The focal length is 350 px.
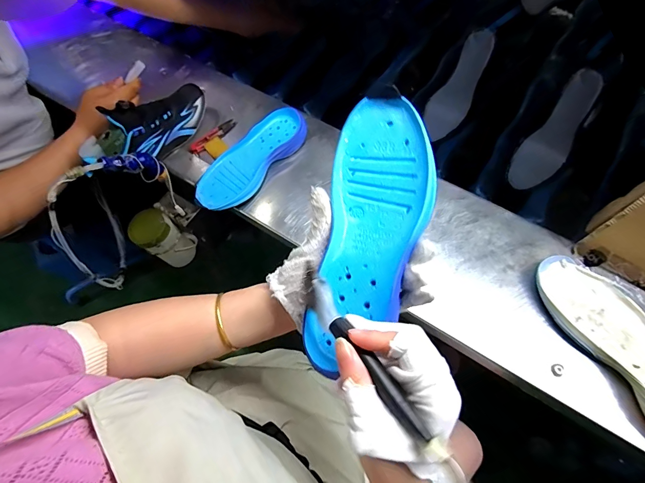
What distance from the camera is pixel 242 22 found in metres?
0.719

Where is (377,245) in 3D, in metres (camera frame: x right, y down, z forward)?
(0.050, 0.003, 0.317)

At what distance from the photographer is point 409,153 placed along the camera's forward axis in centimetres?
32.1

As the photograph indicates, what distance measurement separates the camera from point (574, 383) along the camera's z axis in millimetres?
477

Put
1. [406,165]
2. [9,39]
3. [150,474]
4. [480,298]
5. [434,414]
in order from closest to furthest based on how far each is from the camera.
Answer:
[150,474], [434,414], [406,165], [480,298], [9,39]

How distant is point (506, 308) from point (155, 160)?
2.036 feet

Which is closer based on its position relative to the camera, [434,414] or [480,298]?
[434,414]

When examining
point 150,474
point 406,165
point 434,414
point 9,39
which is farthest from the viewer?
point 9,39

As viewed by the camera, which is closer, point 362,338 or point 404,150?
point 362,338

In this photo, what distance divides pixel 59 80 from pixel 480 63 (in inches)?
36.28

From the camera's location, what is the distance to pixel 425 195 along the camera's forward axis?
31.1 cm

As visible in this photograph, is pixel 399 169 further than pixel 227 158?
No

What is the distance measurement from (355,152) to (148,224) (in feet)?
1.556

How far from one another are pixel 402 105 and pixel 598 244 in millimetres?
416

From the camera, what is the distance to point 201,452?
0.218 meters

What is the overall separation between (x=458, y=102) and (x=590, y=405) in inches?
21.94

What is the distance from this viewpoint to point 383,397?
233mm

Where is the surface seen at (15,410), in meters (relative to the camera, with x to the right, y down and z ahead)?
(-0.173, 0.095, 0.198)

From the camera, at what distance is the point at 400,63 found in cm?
81.4

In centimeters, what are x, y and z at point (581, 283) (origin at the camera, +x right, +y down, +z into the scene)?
(38.3, 6.2, 51.7)

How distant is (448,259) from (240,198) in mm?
360

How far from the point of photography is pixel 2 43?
574mm

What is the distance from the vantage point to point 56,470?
0.577 feet
